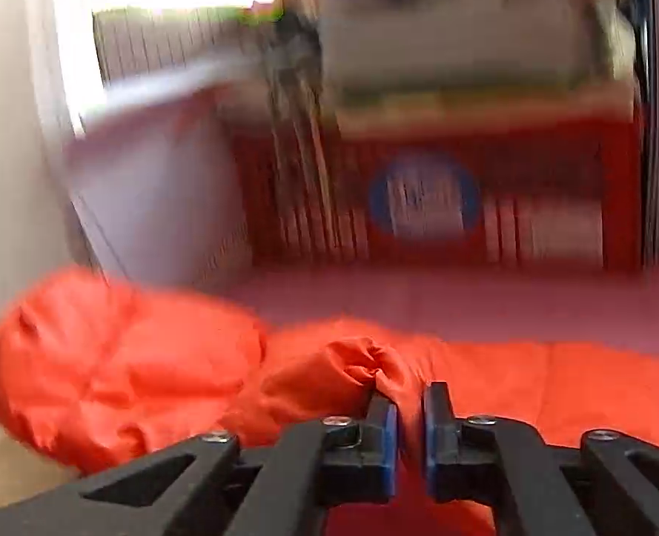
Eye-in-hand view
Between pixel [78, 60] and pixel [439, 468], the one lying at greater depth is pixel [78, 60].
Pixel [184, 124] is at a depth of 19.0 in.
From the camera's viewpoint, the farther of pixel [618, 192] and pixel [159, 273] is pixel [159, 273].
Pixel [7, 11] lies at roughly 12.3 in from the camera.
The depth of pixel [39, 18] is 13.7 in.
